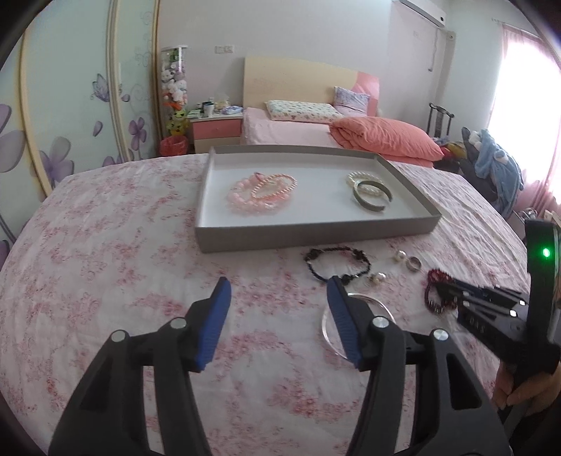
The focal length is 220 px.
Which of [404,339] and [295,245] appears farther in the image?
[295,245]

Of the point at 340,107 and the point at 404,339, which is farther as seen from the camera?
the point at 340,107

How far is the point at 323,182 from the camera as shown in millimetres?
333

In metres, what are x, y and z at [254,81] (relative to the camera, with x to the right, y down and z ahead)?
(-0.239, -1.391, 1.676)

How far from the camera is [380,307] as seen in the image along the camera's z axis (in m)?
0.18

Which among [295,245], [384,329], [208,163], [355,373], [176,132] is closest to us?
[384,329]

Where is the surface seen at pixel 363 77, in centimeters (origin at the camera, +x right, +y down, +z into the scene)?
(90.9, -164.0, 177.6)

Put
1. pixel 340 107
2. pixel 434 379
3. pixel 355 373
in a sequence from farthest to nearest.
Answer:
1. pixel 340 107
2. pixel 355 373
3. pixel 434 379

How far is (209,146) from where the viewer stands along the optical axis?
1778 millimetres

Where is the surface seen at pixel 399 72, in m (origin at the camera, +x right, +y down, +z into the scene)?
(1.443, -1.885, 1.775)

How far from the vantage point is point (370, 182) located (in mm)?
324

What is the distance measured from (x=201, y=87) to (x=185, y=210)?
2.04 metres

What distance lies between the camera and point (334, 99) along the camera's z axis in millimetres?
1879

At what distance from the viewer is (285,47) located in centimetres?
153.3

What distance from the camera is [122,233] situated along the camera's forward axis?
216mm

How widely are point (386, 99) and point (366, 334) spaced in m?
2.83

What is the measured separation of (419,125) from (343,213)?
3.12 m

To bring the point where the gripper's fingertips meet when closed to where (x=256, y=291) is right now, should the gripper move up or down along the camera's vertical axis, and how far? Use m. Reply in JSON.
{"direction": "down", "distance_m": 0.021}

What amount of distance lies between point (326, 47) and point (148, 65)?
5.641 ft

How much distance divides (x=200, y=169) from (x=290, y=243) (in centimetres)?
22.3

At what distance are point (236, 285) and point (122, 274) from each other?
12.4 centimetres

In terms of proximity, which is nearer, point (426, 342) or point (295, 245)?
point (426, 342)

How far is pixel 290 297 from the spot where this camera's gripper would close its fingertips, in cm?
5.9

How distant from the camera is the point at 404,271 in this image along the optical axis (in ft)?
0.70

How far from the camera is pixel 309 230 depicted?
212 mm

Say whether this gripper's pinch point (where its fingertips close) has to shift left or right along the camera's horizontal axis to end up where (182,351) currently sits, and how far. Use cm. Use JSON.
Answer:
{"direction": "left", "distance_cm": 3.4}

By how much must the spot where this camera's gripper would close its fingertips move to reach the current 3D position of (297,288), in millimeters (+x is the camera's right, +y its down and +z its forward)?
(17, 19, 60)
